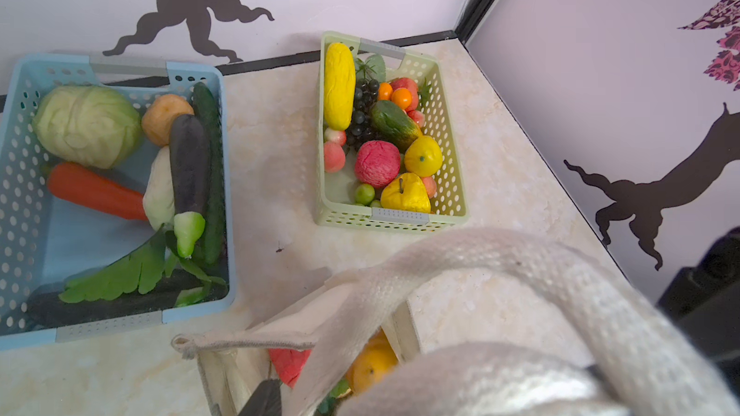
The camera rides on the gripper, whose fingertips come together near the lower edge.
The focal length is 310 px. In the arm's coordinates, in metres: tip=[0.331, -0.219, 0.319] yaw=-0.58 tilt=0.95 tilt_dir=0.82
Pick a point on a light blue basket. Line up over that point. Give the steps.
Light blue basket: pixel (41, 239)
Spot straight below the gripper: (340, 398)
Gap right in the picture ≈ -0.267 m
Gap up in the picture ≈ 0.137 m
Picture right, in the arm's axes = (cos(yaw), sin(yaw)) = (cos(-0.58), sin(-0.58)) = (0.836, -0.548)
Picture up, in the arm's axes = (-sin(yaw), cos(yaw)) = (0.548, 0.836)
Move = gap right · picture right + gap up · picture up = -0.267 · (0.836, -0.548) + 0.137 · (0.548, 0.836) = (-0.148, 0.261) m
New position = tip + move = (0.331, -0.219) + (-0.148, 0.261) = (0.183, 0.042) m
Length of the move = √((-0.148)² + 0.261²) = 0.300 m
Lined up before moving (within 0.02 m)? 0.300 ≥ 0.02, so no
